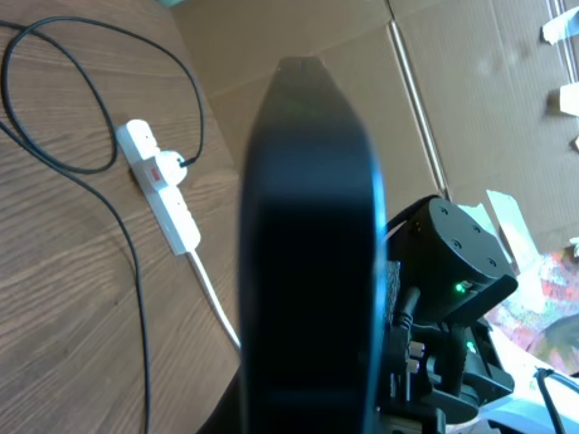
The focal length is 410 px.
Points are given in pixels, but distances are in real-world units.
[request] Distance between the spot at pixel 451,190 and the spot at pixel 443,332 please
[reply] about 73.1 centimetres
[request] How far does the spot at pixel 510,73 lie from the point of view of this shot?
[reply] about 83.2 centimetres
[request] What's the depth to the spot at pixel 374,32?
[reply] about 85.5 centimetres
